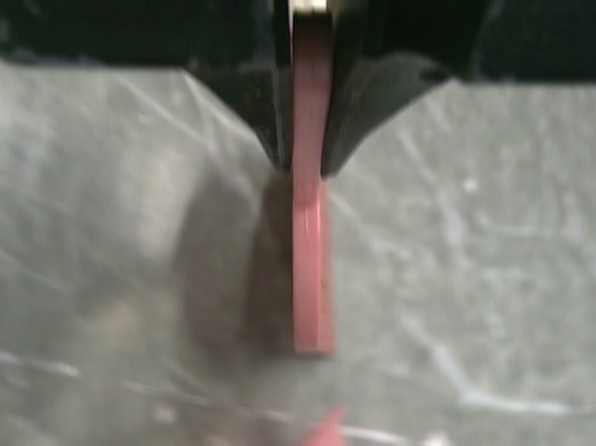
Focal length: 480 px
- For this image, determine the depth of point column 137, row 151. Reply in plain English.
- Seen from the camera, point column 137, row 151 lies at a depth of 237 mm.
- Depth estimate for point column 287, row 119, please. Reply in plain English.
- The camera is separated from point column 287, row 119 by 98 mm.
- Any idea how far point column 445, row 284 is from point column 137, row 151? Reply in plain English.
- A string stretched from point column 445, row 284 to point column 137, row 151 would measure 207 mm.
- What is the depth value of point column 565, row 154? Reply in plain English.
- From where the picture was taken, point column 565, row 154 is about 428 mm away.
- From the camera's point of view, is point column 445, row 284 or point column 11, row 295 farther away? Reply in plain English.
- From the camera's viewpoint, the farther of point column 11, row 295 and point column 445, row 284 is point column 445, row 284.
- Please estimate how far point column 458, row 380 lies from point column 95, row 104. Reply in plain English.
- The straight-line distance between point column 458, row 380 and point column 95, row 104 is 262 mm.
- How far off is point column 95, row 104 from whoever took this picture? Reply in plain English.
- Seen from the camera, point column 95, row 104 lies at a depth of 232 mm.
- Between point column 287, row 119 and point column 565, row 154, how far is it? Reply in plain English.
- Straight-line distance, point column 565, row 154 to point column 287, row 119: 410 mm.
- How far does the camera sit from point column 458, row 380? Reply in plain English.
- Point column 458, row 380 lies at roughly 300 mm from the camera.
